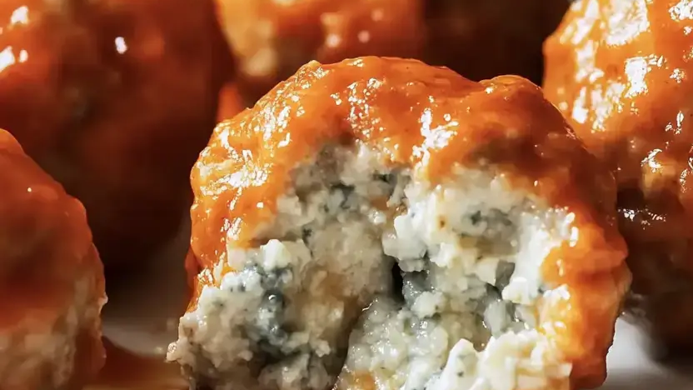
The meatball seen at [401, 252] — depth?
189 millimeters.

